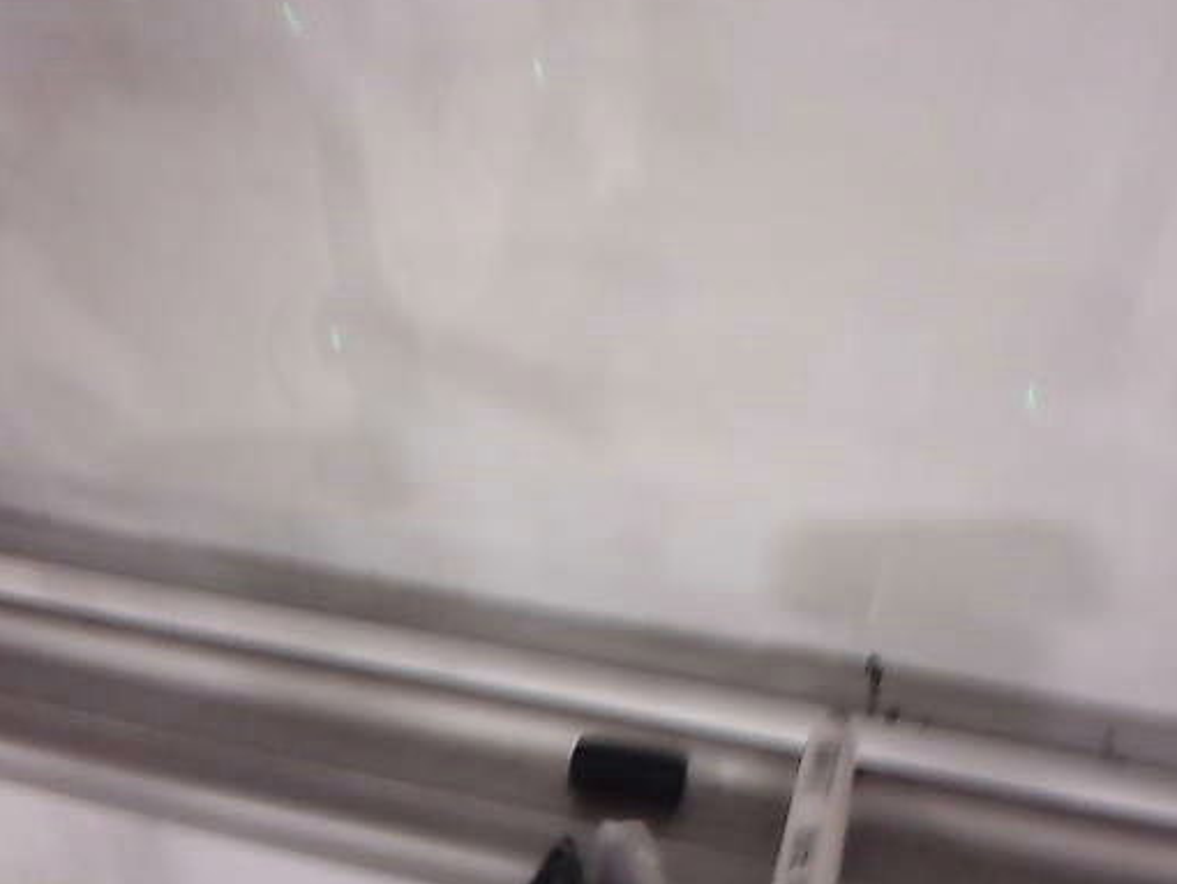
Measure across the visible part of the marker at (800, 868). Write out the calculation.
Real size ≈ 1.5 cm
Endpoints: (776, 864), (838, 875)
Apparent size = √((838 - 776)² + (875 - 864)²) = 63 px
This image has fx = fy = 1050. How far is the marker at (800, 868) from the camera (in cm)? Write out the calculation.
Depth = focal length · real size / apparent size = 1050 · 1.5 / 63 = 25.0 cm
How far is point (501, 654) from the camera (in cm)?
33.2
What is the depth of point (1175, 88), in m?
0.21
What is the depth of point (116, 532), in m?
0.36
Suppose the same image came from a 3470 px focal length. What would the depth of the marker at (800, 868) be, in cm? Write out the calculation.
Depth = focal length · real size / apparent size = 3470 · 1.5 / 63 = 82.6 cm
